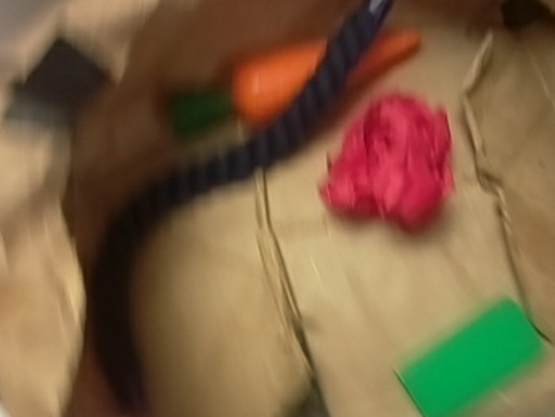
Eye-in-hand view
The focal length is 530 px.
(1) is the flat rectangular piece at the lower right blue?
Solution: no, it's green
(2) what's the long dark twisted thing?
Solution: looks like a rope or braided cord
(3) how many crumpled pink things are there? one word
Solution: one
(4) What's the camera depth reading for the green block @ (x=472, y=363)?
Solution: About 21.8 cm.
